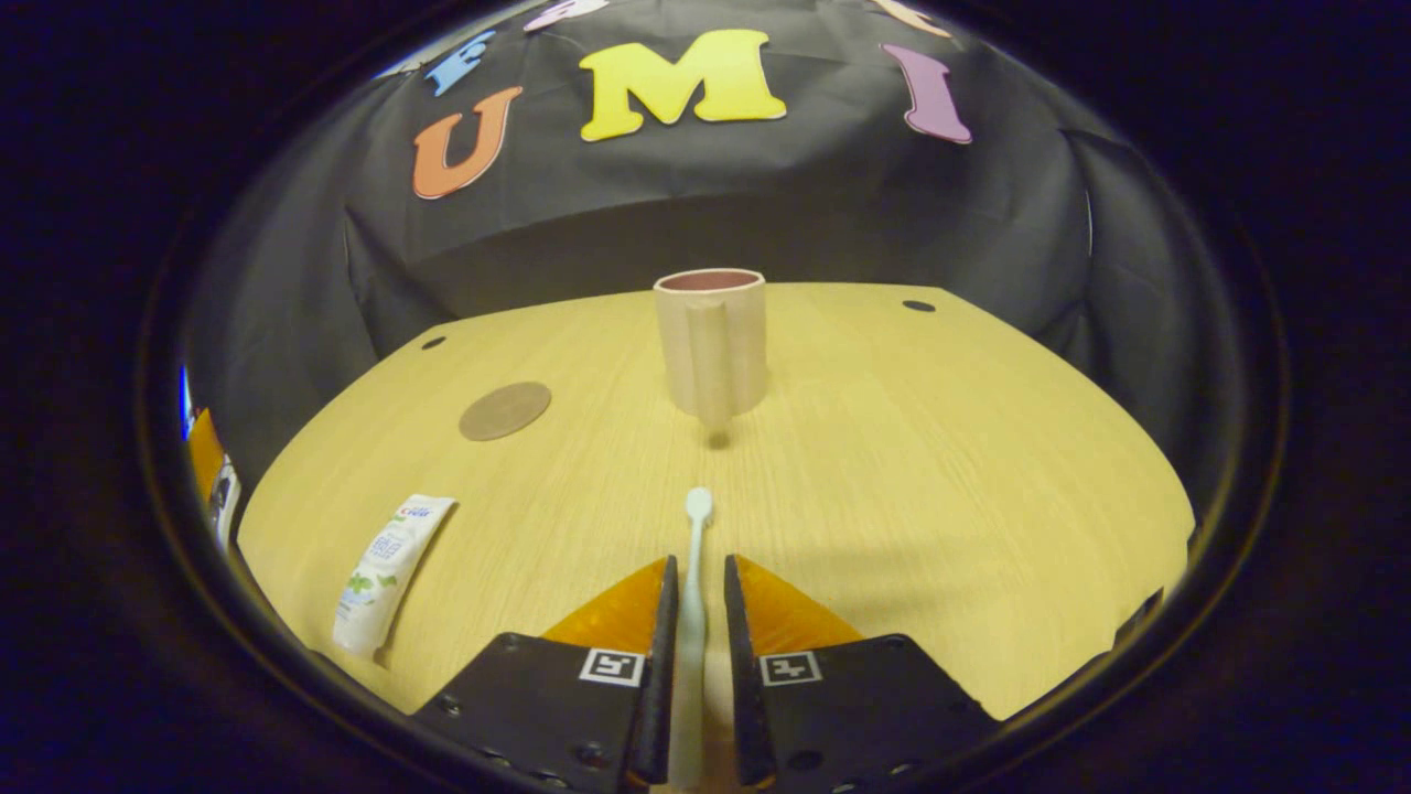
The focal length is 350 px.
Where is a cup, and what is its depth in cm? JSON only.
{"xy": [711, 342], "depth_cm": 18.4}
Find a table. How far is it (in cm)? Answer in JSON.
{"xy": [937, 441], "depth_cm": 20.9}
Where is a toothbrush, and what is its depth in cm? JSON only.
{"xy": [693, 573], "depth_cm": 14.0}
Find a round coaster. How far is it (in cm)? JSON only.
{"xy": [505, 410], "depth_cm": 28.6}
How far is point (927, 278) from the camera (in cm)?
52.9
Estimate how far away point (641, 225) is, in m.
0.51
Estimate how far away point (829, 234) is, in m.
0.51
